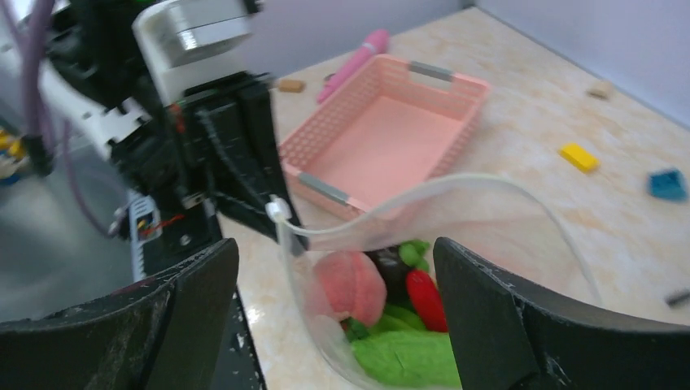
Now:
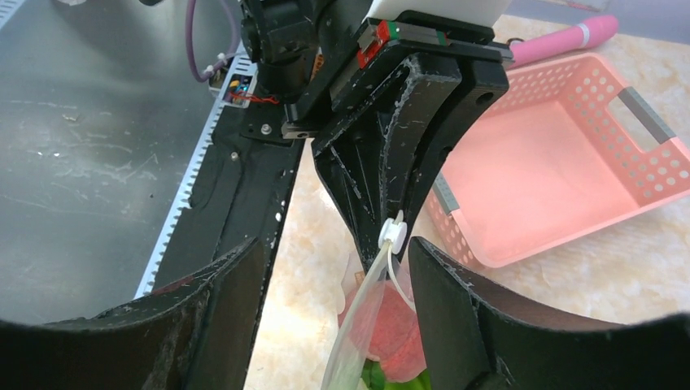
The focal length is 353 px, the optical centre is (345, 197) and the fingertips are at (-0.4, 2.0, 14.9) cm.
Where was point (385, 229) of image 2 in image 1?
[269, 209]
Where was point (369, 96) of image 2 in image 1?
[202, 145]
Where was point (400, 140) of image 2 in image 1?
[236, 155]
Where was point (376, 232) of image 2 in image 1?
[268, 216]
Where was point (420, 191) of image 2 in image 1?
[277, 178]
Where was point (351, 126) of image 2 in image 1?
[213, 169]
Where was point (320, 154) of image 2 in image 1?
[219, 203]
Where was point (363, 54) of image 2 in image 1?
[178, 125]
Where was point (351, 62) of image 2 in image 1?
[179, 134]
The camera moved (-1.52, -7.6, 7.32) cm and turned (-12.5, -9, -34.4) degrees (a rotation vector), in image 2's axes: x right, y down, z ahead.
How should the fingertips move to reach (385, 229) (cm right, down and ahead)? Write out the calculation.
In image 1: (269, 209)
Lens distortion: small
Without the rotation = (269, 209) rotated by (12.5, 9, 34.4) degrees = (350, 107)
Parallax in y = 107 - 229 = -122 px
Pixels from centre = 107 - 197 = -90 px
Depth = (focal length · move down - pixels from centre · move ahead) / parallax = (353 · (-7.6) - (-90) · 7.32) / (-122) = (-2682.8 - (-658.8)) / (-122) = -2024 / (-122) = 16.6 cm
Right of the camera = (x - centre x) · depth / focal length = (385 - 345) · 16.6 / 353 = 1.9 cm
Down from the camera = (y - centre y) · depth / focal length = (229 - 197) · 16.6 / 353 = 1.5 cm
Offset = (right, down, depth) - fingertips = (1.9, 1.5, 16.6) - (-0.4, 2.0, 14.9) = (2.3, -0.5, 1.7) cm
Would the fingertips close on that exact spot? maybe
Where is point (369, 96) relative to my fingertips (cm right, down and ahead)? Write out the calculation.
In image 1: (202, 145)
Lens distortion: small
Without the rotation = (202, 145) rotated by (12.5, 9, 34.4) degrees = (330, 10)
Parallax in y = 10 - 96 = -86 px
Pixels from centre = 10 - 197 = -187 px
Depth = (focal length · move down - pixels from centre · move ahead) / parallax = (353 · (-7.6) - (-187) · 7.32) / (-86) = (-2682.8 - (-1368.84)) / (-86) = -1313.96 / (-86) = 15.3 cm
Right of the camera = (x - centre x) · depth / focal length = (369 - 345) · 15.3 / 353 = 1.0 cm
Down from the camera = (y - centre y) · depth / focal length = (96 - 197) · 15.3 / 353 = -4.4 cm
Offset = (right, down, depth) - fingertips = (1.0, -4.4, 15.3) - (-0.4, 2.0, 14.9) = (1.4, -6.4, 0.4) cm
Would the fingertips close on that exact spot? no
